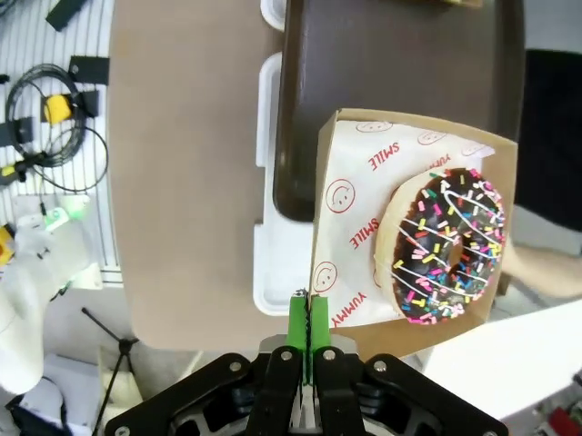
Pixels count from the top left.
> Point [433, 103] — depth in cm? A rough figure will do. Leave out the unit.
37
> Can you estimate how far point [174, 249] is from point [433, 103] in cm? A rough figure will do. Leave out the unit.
48
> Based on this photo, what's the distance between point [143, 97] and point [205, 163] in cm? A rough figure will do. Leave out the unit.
15
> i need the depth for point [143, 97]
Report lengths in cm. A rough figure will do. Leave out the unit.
47
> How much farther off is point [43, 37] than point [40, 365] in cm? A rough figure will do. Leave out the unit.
8
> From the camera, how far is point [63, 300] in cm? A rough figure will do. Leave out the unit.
151
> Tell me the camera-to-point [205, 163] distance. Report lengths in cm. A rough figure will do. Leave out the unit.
52
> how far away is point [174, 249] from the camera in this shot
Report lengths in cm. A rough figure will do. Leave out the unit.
57
